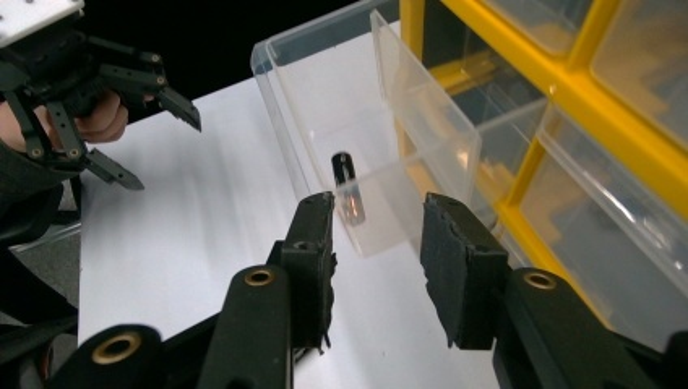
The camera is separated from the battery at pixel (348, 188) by 145 millimeters.
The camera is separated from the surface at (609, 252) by 150 millimeters.
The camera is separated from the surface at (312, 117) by 257 millimeters.
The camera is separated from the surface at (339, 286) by 322 millimeters.
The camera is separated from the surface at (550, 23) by 129 millimeters.
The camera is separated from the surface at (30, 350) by 403 millimeters.
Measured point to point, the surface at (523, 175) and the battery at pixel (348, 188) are 98 millimeters apart.
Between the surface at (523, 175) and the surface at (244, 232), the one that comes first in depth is the surface at (523, 175).
